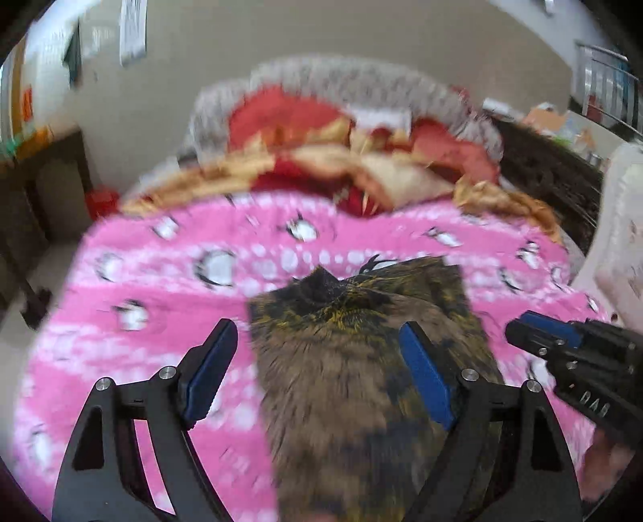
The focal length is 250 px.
Which of the point at (x=395, y=198) or the point at (x=127, y=265) is the shorter distance from the camera? Reply in plain English.
The point at (x=127, y=265), I think.
Which of the point at (x=364, y=423) or the point at (x=451, y=311) is the shorter distance from the camera? Reply in plain English.
The point at (x=364, y=423), I think.
Which of the point at (x=442, y=141) or the point at (x=254, y=417) is the shorter distance from the camera? Reply in plain English.
The point at (x=254, y=417), I think.
How far is the point at (x=263, y=454) away from the point at (x=127, y=265)? Reply in plain English.
About 0.279 m apart.
how far away is the point at (x=254, y=417) from the point at (x=395, y=198)
Reply in plain English.
It's about 0.319 m.
Work out how far the point at (x=263, y=454) is from the camera's viewpoint. Reply in plain English.
Close to 0.147 m.
